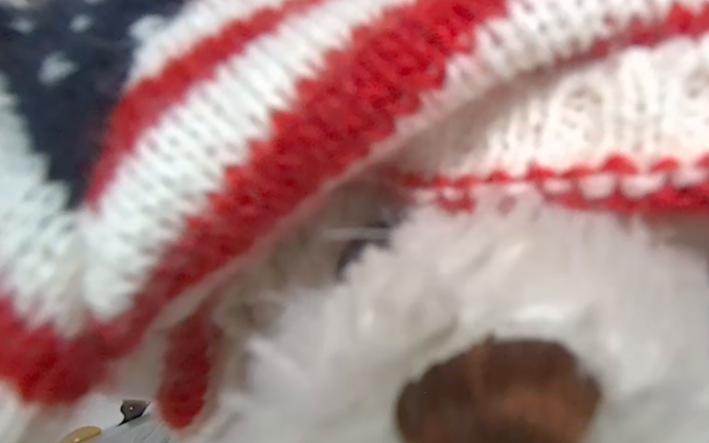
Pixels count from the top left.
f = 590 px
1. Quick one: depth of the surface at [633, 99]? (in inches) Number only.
2.4
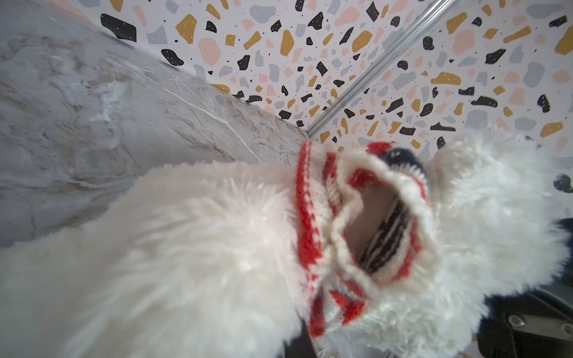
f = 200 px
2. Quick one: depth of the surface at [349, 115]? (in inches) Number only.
31.5
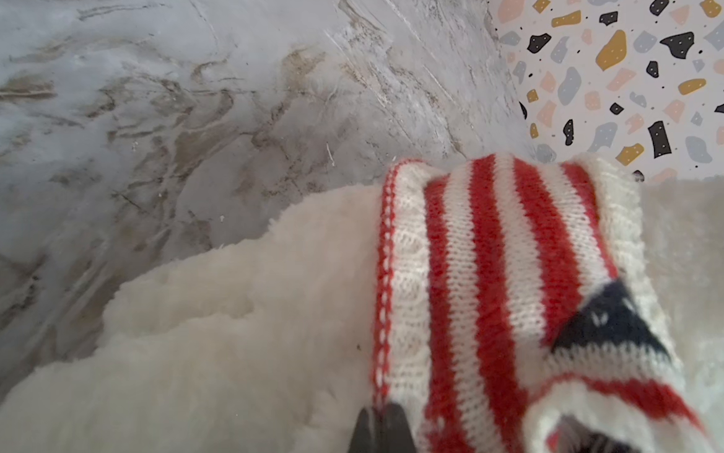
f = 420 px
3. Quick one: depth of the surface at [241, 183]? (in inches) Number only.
10.6
